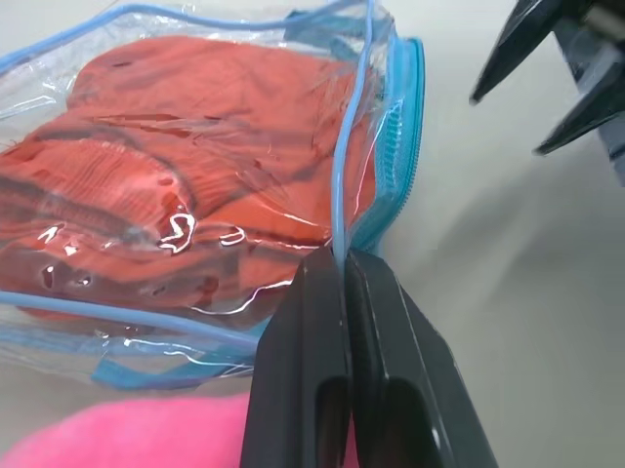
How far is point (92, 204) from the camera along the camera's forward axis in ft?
0.421

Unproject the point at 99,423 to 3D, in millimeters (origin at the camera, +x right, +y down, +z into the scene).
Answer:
(-50, 44, 89)

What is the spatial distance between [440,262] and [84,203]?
0.454 feet

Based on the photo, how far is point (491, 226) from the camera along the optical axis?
0.588 ft

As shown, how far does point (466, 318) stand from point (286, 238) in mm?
81

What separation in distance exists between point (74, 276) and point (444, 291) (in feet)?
0.436

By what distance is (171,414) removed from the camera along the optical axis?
3.27 inches

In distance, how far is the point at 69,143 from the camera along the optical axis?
14.5 cm

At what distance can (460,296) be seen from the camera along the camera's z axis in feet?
0.508

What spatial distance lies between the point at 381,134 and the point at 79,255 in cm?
10.0

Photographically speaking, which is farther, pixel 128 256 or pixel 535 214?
pixel 535 214

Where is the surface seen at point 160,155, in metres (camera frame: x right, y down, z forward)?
(-0.056, -0.030, 0.141)

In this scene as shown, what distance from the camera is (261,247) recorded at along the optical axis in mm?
115

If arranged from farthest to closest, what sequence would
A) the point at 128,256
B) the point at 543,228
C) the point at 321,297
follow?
the point at 543,228 → the point at 128,256 → the point at 321,297

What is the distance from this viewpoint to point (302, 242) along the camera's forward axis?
0.375ft

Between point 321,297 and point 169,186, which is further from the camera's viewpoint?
point 169,186

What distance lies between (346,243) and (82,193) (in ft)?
0.312

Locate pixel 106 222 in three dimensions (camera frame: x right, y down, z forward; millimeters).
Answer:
(-67, -4, 125)

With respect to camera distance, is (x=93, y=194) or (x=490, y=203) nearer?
(x=93, y=194)

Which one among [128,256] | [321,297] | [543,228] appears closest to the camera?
[321,297]

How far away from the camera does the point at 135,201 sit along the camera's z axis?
0.416 feet

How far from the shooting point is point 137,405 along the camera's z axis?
0.093 meters

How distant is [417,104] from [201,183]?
7.4 centimetres
